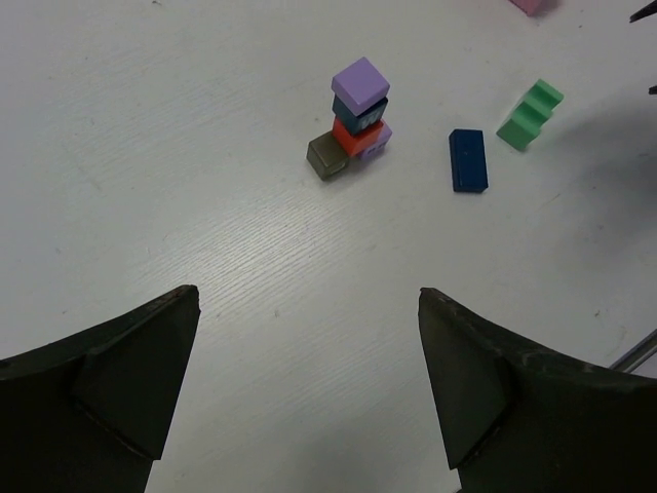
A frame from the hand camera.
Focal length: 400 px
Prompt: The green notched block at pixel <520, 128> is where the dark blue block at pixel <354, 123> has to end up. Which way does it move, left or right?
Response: right

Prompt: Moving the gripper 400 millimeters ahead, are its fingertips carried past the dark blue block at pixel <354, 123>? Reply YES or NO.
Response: YES

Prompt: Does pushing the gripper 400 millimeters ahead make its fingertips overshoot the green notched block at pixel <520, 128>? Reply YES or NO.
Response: YES

